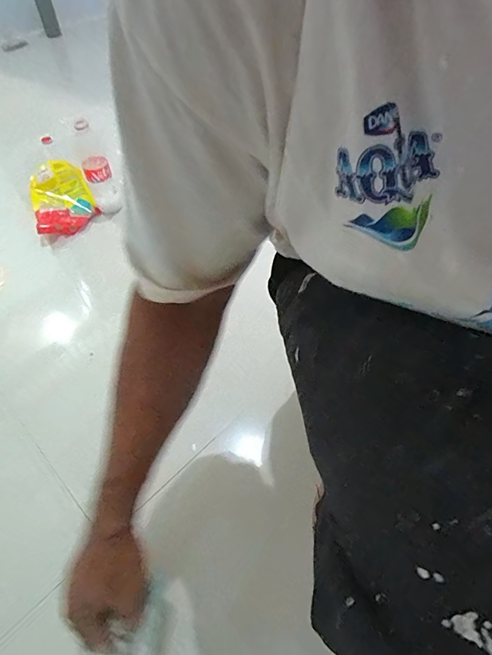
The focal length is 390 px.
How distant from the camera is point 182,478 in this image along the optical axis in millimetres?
602

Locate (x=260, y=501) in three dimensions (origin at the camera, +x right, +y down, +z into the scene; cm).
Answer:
(2.4, 27.6, 61.1)

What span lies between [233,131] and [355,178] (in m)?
0.060

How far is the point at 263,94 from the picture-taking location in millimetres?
160

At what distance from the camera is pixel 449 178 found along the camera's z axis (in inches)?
6.82

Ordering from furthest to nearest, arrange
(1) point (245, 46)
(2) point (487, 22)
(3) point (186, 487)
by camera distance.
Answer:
1. (3) point (186, 487)
2. (1) point (245, 46)
3. (2) point (487, 22)

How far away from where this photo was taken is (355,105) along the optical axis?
0.143 m

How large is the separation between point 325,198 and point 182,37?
0.088 m

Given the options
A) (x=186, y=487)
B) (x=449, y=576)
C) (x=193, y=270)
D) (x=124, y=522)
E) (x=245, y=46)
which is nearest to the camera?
(x=245, y=46)

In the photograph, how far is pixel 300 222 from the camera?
21.2 cm

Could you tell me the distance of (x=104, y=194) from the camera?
96.6 cm

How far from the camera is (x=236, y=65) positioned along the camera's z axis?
6.02 inches

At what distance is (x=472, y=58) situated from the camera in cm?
13.2

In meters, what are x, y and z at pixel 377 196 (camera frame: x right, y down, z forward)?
(0.055, -0.055, 0.161)

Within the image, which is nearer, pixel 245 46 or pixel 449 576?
pixel 245 46

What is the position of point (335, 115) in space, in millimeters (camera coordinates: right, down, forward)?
(35, -82, 150)

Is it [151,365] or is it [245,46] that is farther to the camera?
[151,365]

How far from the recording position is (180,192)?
0.729 feet

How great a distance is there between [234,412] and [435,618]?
1.568 feet

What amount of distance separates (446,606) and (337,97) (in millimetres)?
230

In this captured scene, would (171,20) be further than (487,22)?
Yes

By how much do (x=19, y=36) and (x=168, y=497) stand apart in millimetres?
2311

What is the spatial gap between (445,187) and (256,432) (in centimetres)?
52.0
